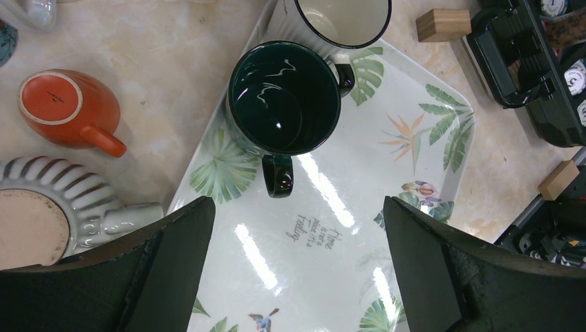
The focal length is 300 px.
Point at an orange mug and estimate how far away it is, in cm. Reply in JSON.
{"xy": [68, 104], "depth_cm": 21.3}
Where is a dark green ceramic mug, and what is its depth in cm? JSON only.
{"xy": [285, 90], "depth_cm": 30.4}
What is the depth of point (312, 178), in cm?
32.6
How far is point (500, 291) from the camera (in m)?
0.064
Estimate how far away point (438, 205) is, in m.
0.383
